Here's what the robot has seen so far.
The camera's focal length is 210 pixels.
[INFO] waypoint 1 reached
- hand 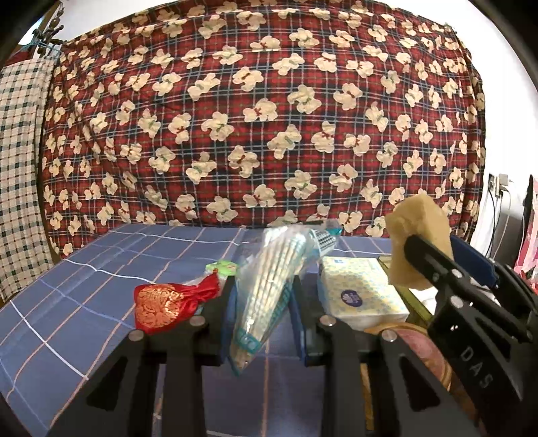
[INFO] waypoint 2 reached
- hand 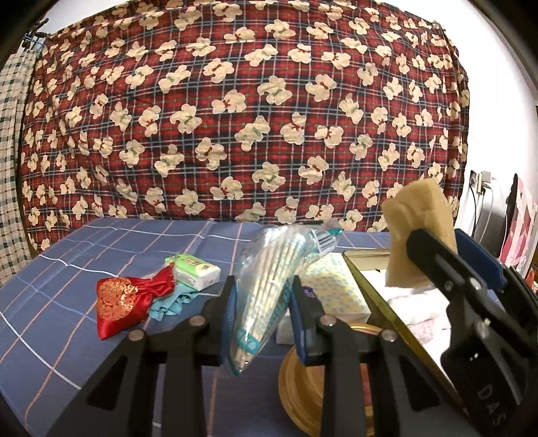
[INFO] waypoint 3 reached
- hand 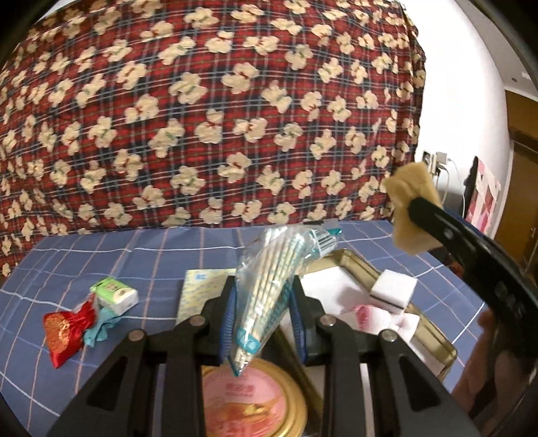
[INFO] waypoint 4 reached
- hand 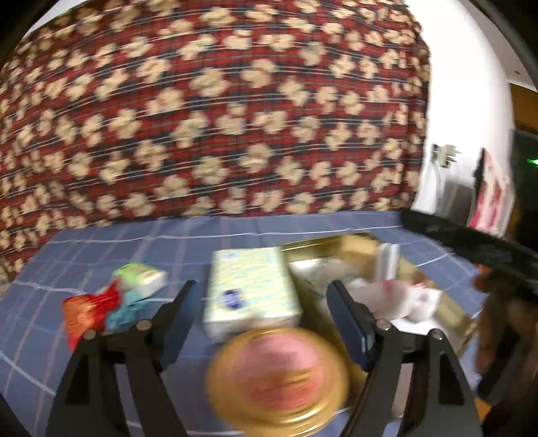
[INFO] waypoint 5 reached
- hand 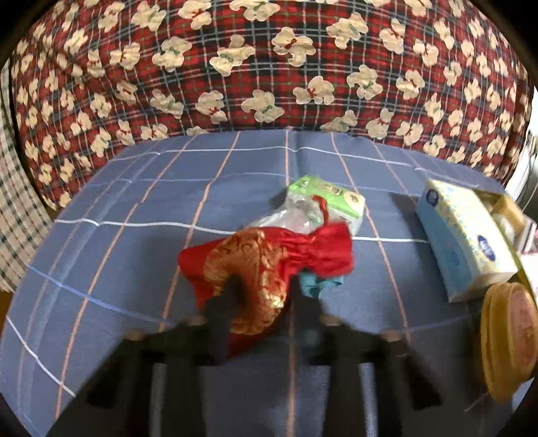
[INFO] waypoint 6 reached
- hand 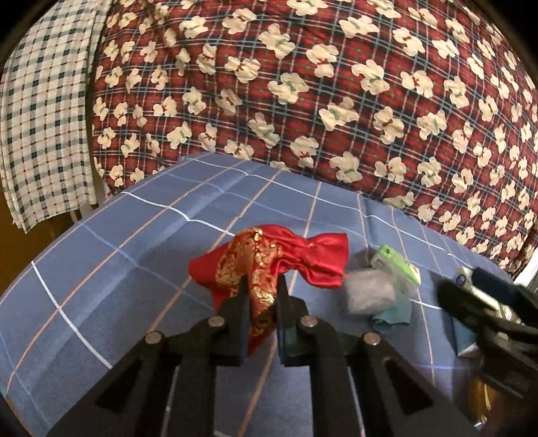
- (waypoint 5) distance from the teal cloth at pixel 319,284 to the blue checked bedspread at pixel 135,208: 220 millimeters
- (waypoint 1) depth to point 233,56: 372 millimeters
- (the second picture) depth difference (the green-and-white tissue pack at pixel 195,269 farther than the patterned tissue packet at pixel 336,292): 58 millimeters
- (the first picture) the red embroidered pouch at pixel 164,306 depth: 189 millimeters
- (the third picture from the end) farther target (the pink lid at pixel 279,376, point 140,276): Point 140,276
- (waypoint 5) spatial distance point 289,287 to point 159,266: 117 millimeters
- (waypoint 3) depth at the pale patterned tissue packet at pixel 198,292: 235 millimeters
